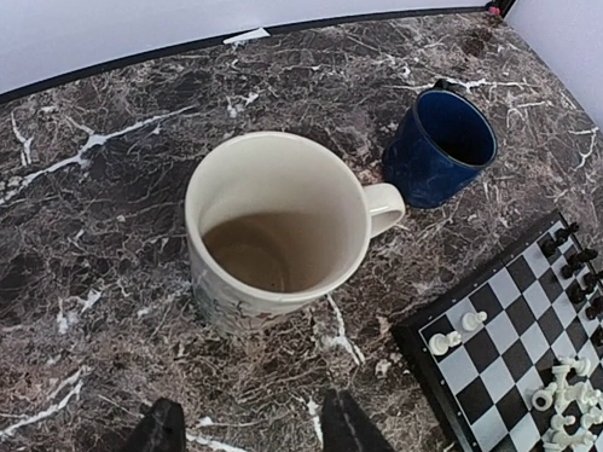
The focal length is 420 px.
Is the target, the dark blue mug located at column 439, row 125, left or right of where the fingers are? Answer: Right
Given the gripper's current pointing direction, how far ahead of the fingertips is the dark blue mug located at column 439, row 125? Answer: 310 mm
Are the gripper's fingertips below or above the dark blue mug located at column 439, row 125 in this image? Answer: Below
